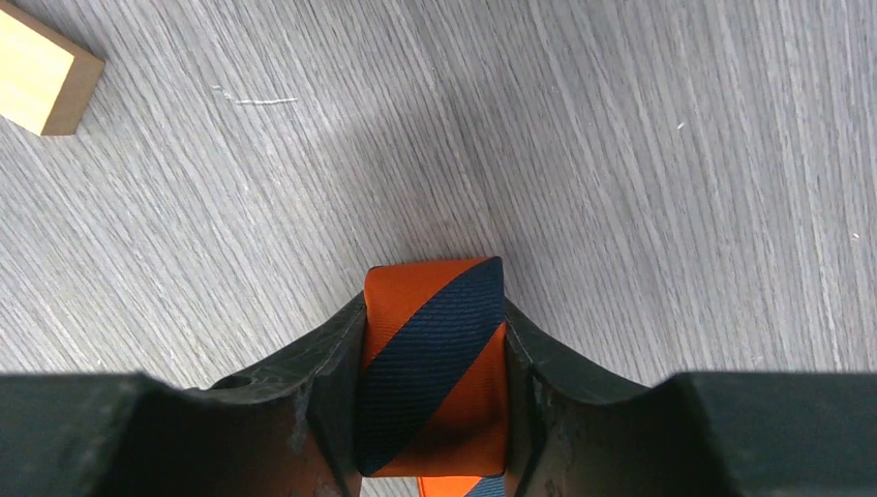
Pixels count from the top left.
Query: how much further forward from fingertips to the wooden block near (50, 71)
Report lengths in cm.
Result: 2.8 cm
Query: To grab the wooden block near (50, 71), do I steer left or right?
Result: left
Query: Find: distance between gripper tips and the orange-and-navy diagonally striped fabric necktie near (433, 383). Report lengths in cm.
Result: 4.3 cm
